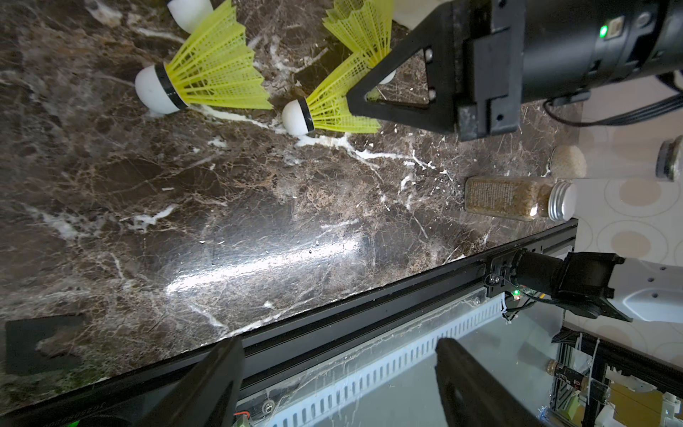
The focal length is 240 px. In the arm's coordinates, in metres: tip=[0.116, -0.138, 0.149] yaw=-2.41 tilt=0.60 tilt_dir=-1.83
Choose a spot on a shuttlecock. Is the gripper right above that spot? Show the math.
Shuttlecock: pixel (210, 74)
Spot straight below the gripper: (259, 250)
Error right in the image ≈ -0.033 m
Error up in the image ≈ 0.121 m
Image right, in the arm's axes = (cos(yaw), sin(yaw)) = (cos(-2.41), sin(-2.41)) = (-0.744, -0.668)
Image up, in the arm's axes = (-sin(yaw), cos(yaw)) = (0.668, -0.744)
Move = error right × image right + error up × image up = -0.033 × (-0.744, -0.668) + 0.121 × (0.668, -0.744) = (0.105, -0.068) m
New position = tip + move = (0.116, -0.138) + (0.105, -0.068) = (0.221, -0.206) m
Length of the move = √(0.105² + (-0.068)²) = 0.125 m
Lined up (within 0.02 m)? 0.125 ≥ 0.02, so no
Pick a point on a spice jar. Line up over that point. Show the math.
Spice jar: pixel (523, 199)
Spot straight below the gripper: (259, 250)
Error right in the image ≈ 0.302 m
Error up in the image ≈ 0.034 m
Image right, in the arm's axes = (cos(yaw), sin(yaw)) = (cos(-2.41), sin(-2.41)) = (-0.744, -0.668)
Image up, in the arm's axes = (-sin(yaw), cos(yaw)) = (0.668, -0.744)
Move = error right × image right + error up × image up = 0.302 × (-0.744, -0.668) + 0.034 × (0.668, -0.744) = (-0.202, -0.227) m
New position = tip + move = (0.116, -0.138) + (-0.202, -0.227) = (-0.086, -0.365) m
Length of the move = √((-0.202)² + (-0.227)²) = 0.304 m
Already lined up (within 0.02 m)? 0.304 ≥ 0.02, so no
